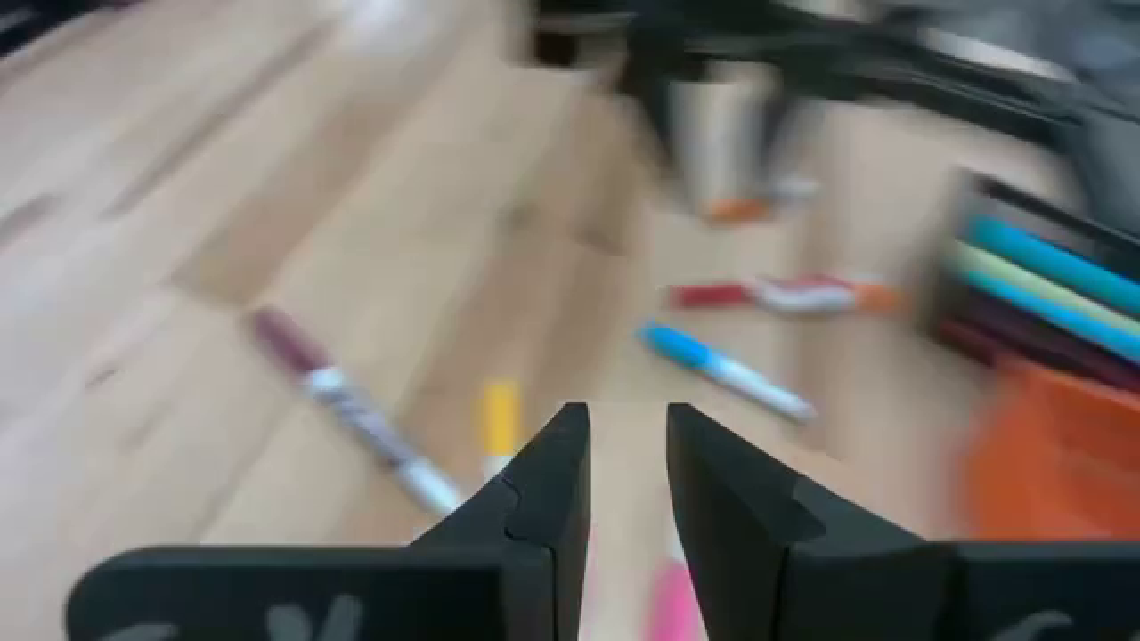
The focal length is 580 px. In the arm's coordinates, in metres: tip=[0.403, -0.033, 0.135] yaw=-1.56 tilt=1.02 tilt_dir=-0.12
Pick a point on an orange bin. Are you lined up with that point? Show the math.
Orange bin: pixel (1062, 437)
Where the gripper would land if it went straight down: (518, 594)
Offset right in the picture ≈ 0.255 m
Offset up in the picture ≈ 0.073 m
Picture right, in the arm's axes = (cos(yaw), sin(yaw)) = (cos(-1.56), sin(-1.56)) = (0.011, -1.000)
Picture up, in the arm's axes = (-sin(yaw), cos(yaw)) = (1.000, 0.011)
Move = offset right × picture right + offset up × picture up = 0.255 × (0.011, -1.000) + 0.073 × (1.000, 0.011) = (0.076, -0.254) m
Target = tip + move = (0.403, -0.033) + (0.076, -0.254) = (0.479, -0.287) m
Distance to move = √(0.076² + (-0.254)²) = 0.265 m
Lined up (within 0.02 m)? 0.265 ≥ 0.02, so no
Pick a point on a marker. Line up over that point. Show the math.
Marker: pixel (674, 344)
Where the gripper would land if it went straight down: (518, 594)
Offset right in the picture ≈ 0.069 m
Offset up in the picture ≈ 0.117 m
Picture right, in the arm's axes = (cos(yaw), sin(yaw)) = (cos(-1.56), sin(-1.56)) = (0.011, -1.000)
Picture up, in the arm's axes = (-sin(yaw), cos(yaw)) = (1.000, 0.011)
Move = offset right × picture right + offset up × picture up = 0.069 × (0.011, -1.000) + 0.117 × (1.000, 0.011) = (0.118, -0.068) m
Target = tip + move = (0.403, -0.033) + (0.118, -0.068) = (0.521, -0.101) m
Distance to move = √(0.118² + (-0.068)²) = 0.136 m
Lined up to begin with (within 0.02 m)? 0.136 ≥ 0.02, so no
